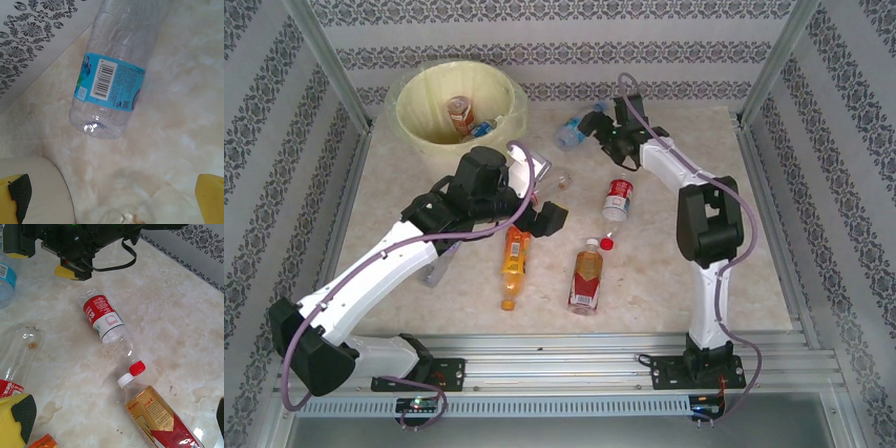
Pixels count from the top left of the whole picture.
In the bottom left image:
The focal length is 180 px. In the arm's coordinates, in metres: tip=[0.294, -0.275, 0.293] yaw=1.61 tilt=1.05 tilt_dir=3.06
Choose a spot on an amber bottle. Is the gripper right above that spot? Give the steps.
Amber bottle: pixel (163, 425)
Spot straight below the gripper: (94, 441)
Gap right in the picture ≈ 0.104 m
Gap up in the picture ≈ 0.021 m
Picture right, in the arm's axes = (cos(yaw), sin(yaw)) = (cos(1.61), sin(1.61)) = (-0.039, 0.999)
Picture up, in the arm's axes = (-sin(yaw), cos(yaw)) = (-0.999, -0.039)
Move = gap right * picture right + gap up * picture up = 0.104 * (-0.039, 0.999) + 0.021 * (-0.999, -0.039) = (-0.025, 0.103) m
Goal = tip + move = (0.294, -0.275) + (-0.025, 0.103) = (0.269, -0.172) m
Distance to move = sqrt((-0.025)^2 + 0.103^2) = 0.106 m
Lined up (within 0.02 m)? 0.106 >= 0.02, so no
